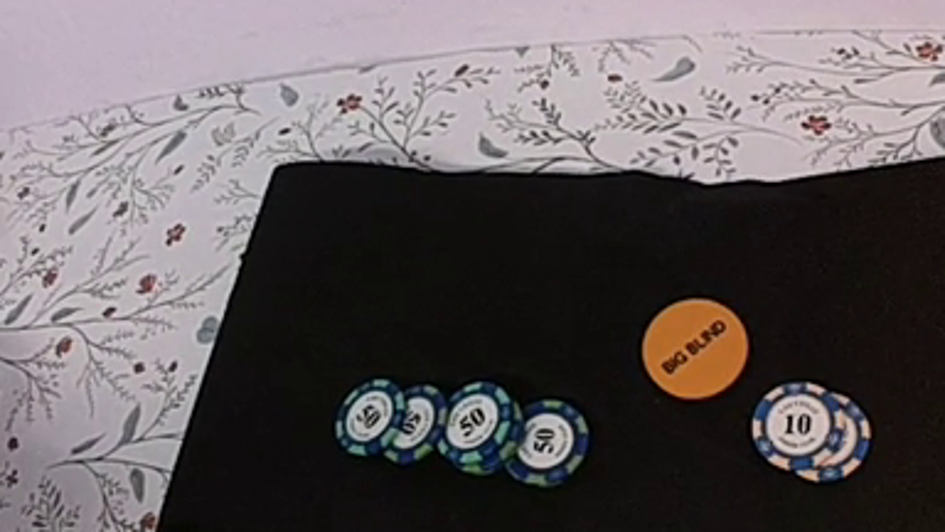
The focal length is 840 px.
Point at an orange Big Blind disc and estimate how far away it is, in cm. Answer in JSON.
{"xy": [692, 346], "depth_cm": 36.9}
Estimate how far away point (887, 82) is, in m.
0.410
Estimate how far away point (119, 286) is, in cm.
53.5
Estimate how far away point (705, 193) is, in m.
0.411
